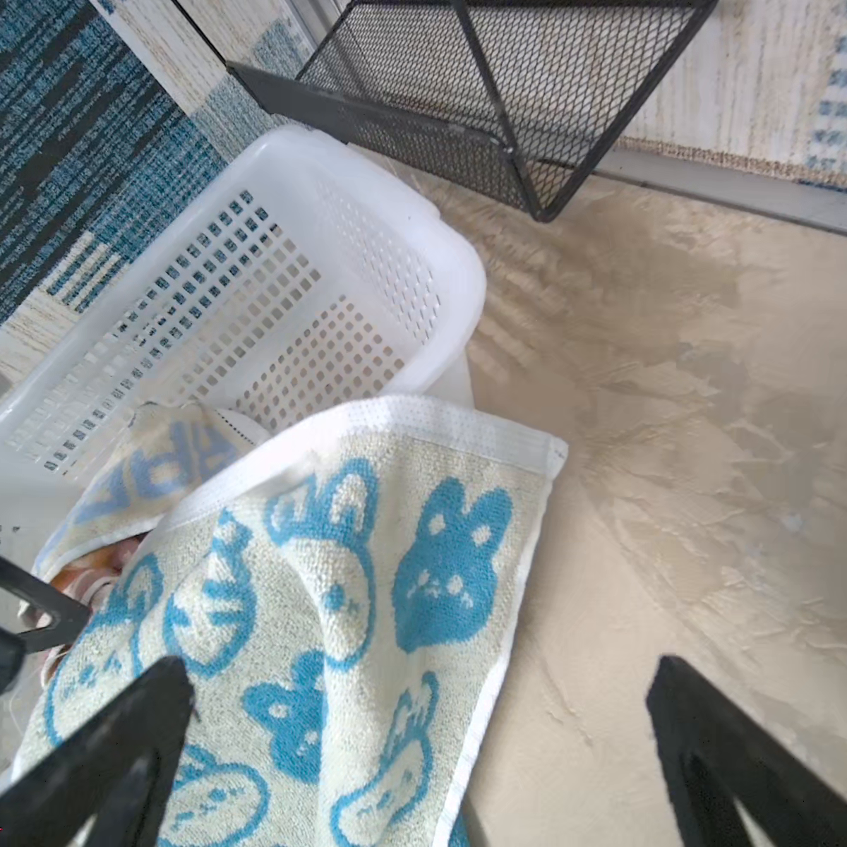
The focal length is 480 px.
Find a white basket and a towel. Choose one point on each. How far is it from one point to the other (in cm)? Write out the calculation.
White basket: at (303, 298), depth ≈ 38.2 cm
Towel: at (326, 580), depth ≈ 15.4 cm
Gap in the image plane ≈ 15.2 cm
Depth gap = 38.2 - 15.4 = 22.8 cm
Straight-line distance = √(gap in the image plane² + depth gap²) = √(15.2² + 22.8²) = 27.4 cm
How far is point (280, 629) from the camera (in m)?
0.17
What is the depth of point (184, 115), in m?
0.46
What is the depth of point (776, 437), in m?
0.20
